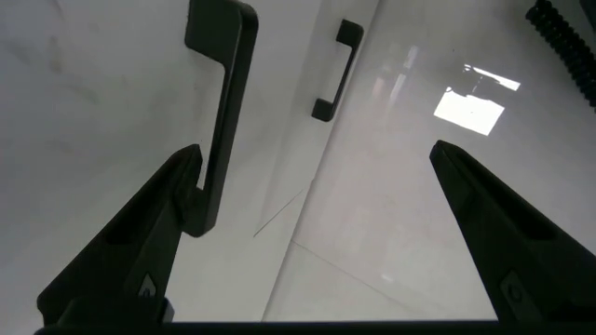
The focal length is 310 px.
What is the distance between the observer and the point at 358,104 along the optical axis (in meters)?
0.50

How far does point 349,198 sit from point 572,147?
32.9cm

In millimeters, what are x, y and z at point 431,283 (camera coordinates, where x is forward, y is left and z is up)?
(562, -242, -202)

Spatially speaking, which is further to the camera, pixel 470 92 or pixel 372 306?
pixel 372 306

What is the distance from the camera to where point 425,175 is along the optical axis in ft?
1.66

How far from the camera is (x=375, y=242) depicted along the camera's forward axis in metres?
0.59

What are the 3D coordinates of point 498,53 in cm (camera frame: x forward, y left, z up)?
(41.1, -26.7, 16.0)

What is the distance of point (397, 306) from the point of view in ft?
2.01

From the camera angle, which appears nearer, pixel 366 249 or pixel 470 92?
pixel 470 92

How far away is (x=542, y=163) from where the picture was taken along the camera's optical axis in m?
0.43

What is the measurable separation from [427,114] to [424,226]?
19.4 cm

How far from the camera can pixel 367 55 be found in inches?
18.49

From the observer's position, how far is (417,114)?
18.96 inches

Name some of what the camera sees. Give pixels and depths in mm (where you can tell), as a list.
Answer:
- black drawer handle (223, 102)
- floor (420, 214): 532 mm

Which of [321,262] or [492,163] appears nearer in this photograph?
[492,163]

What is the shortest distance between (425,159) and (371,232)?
17.5cm

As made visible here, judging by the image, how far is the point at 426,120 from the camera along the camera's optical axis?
479 millimetres

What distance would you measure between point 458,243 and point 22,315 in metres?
0.55
